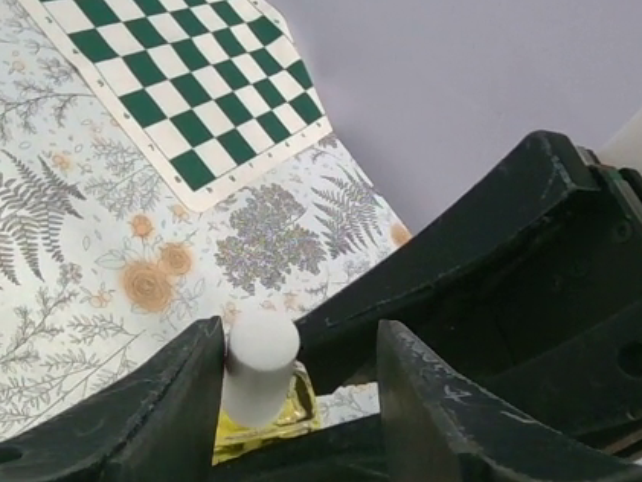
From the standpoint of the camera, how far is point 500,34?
0.72 meters

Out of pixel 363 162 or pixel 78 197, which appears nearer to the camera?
pixel 78 197

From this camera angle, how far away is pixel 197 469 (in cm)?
11.0

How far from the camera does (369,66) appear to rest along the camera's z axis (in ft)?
2.63

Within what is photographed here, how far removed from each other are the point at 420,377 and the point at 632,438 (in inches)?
2.85

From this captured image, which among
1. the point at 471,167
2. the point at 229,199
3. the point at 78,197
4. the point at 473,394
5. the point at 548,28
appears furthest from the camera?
the point at 471,167

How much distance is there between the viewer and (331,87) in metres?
0.84

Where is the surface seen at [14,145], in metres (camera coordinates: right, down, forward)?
(-0.236, -0.073, 0.499)

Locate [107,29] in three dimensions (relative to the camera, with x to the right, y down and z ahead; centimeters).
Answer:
(-20.8, -20.5, 63.3)

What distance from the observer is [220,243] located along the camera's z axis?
59.0 centimetres

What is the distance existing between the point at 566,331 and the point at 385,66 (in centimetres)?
66.9

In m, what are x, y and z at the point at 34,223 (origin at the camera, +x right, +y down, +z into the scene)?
(-0.211, -0.013, 0.477)

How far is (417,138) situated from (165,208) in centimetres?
36.0

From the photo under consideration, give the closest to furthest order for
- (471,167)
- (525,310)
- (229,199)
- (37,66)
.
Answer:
(525,310) → (37,66) → (229,199) → (471,167)

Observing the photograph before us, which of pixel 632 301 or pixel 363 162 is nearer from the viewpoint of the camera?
pixel 632 301

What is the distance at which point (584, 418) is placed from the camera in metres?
0.14

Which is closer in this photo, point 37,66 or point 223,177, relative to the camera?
point 37,66

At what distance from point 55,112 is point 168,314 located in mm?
196

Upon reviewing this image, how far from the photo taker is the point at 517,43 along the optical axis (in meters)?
0.71

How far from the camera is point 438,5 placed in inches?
29.00

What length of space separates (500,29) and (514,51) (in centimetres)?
2.7

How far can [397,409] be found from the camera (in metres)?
0.11

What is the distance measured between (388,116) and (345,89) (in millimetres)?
65
